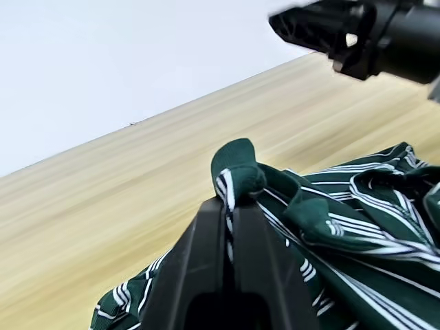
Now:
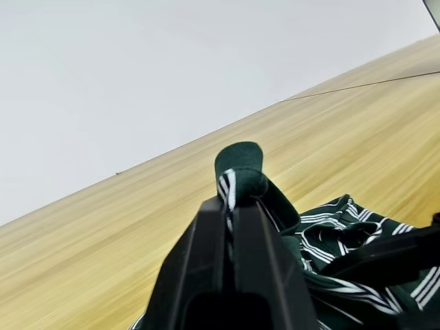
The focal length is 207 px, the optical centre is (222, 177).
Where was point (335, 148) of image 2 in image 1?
[382, 98]
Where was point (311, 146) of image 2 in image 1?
[351, 96]
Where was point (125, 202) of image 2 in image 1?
[137, 152]
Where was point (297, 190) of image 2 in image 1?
[335, 141]
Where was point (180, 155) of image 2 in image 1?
[195, 108]
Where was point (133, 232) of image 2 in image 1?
[146, 180]
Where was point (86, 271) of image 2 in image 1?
[97, 215]
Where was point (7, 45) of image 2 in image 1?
out of view
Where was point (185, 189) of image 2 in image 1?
[201, 141]
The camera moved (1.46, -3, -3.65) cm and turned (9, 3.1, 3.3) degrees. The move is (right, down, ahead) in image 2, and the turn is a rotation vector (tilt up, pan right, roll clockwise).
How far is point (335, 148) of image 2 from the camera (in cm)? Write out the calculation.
Match in image 1: (382, 98)
Lens distortion: small
Corrected for the turn = (382, 98) rotated by (-9, -3.1, -3.3) degrees = (354, 128)
Parallax in y = 128 − 148 = -20 px
Pixels from centre = 128 − 177 = -49 px
Depth = (focal length × move down − pixels from centre × move ahead) ÷ parallax = (207 × (-3) − (-49) × (-3.65)) ÷ (-20) = (-621 − 178.85) ÷ (-20) = -799.85 ÷ (-20) = 40.0 cm
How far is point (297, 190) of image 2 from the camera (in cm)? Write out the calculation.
Match in image 1: (335, 141)
Lens distortion: small
Corrected for the turn = (335, 141) rotated by (-9, -3.1, -3.3) degrees = (318, 169)
Parallax in x = 318 − 297 = 21 px
Pixels from centre = 318 − 222 = 96 px
Depth = (focal length × move right − pixels from centre × move ahead) ÷ parallax = (207 × 1.46 − 96 × (-3.65)) ÷ 21 = (302.22 − (-350.4)) ÷ 21 = 652.62 ÷ 21 = 31.1 cm
